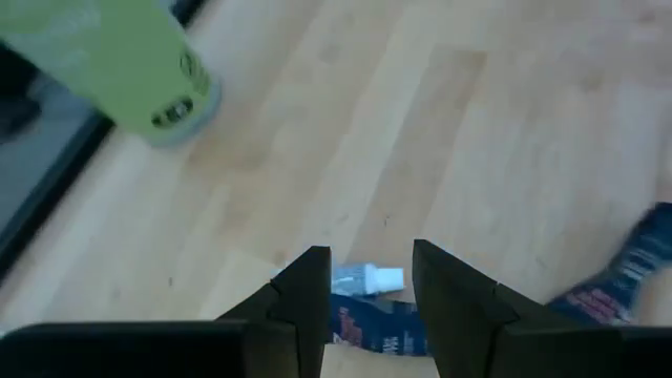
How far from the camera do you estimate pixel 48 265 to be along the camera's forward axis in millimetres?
324

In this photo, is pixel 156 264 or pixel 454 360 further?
pixel 156 264

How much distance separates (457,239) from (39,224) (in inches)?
15.84

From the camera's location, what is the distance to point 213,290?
0.281 metres

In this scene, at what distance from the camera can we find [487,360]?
0.062 meters

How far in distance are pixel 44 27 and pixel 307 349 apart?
10.74 inches

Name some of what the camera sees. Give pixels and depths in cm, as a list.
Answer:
- blue-and-white tube (366,280): 24.2 cm

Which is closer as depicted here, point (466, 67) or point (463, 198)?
point (463, 198)

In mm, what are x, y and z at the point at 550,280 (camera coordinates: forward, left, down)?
(235, -147, 61)

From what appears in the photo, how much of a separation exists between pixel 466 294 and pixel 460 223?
205mm

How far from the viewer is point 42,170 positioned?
1.150 ft

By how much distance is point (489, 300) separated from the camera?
66mm

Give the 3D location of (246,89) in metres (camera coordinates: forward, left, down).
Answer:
(0.361, 0.099, -0.110)

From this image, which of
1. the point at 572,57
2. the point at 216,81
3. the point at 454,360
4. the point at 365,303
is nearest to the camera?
the point at 454,360

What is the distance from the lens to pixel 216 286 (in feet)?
0.925

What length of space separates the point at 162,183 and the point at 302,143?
14.7cm

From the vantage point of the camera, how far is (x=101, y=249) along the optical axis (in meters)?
0.319

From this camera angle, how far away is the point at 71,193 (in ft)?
1.162
